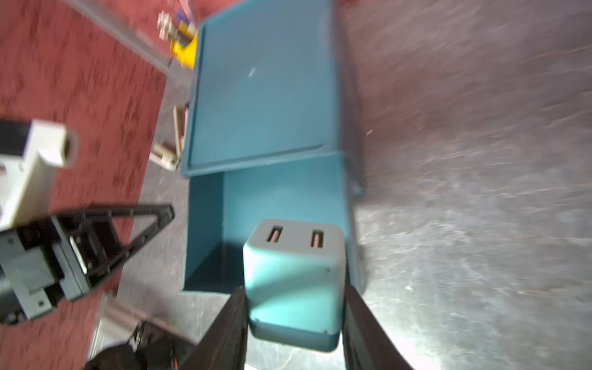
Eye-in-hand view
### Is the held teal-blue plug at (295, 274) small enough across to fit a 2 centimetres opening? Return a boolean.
false

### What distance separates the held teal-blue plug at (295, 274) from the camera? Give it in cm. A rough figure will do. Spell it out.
eight centimetres

